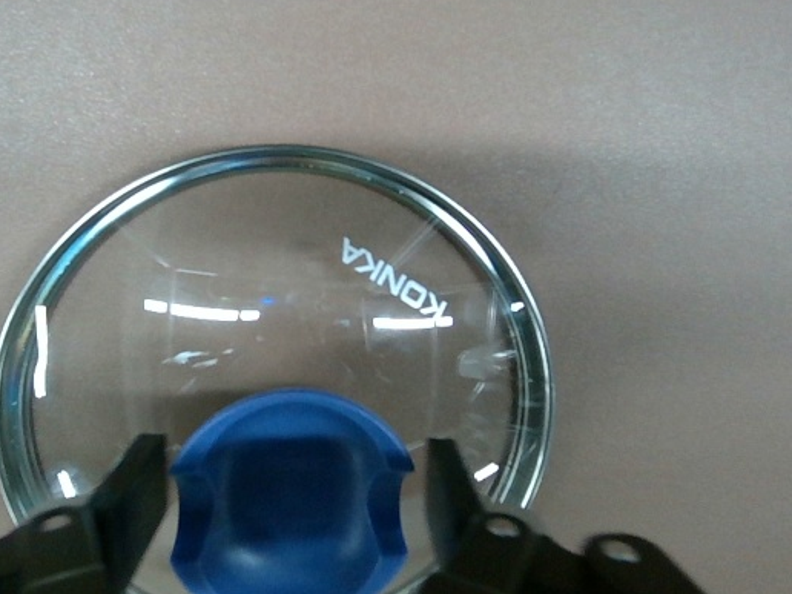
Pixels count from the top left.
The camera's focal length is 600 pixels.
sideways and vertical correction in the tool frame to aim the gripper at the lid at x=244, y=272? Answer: Left by 1.7 centimetres, up by 5.7 centimetres.
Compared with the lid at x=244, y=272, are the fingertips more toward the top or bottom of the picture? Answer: Bottom.
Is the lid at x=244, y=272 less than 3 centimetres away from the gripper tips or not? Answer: No.
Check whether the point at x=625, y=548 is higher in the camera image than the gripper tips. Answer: No.
